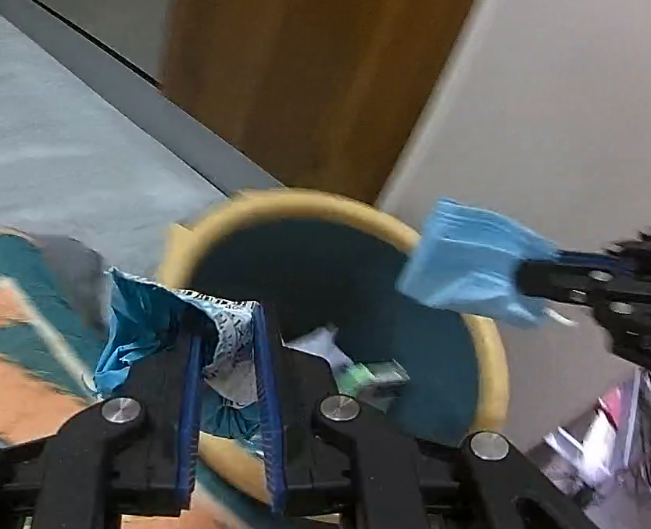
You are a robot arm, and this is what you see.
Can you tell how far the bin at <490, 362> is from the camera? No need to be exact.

0.35 m.

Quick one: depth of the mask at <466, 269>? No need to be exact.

0.23 m.

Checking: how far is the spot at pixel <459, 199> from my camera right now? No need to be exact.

0.41 m.

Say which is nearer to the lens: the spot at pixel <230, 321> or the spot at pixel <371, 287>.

The spot at pixel <230, 321>.

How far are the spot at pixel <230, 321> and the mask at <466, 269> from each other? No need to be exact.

0.15 m.

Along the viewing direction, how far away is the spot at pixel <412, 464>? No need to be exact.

0.07 m.

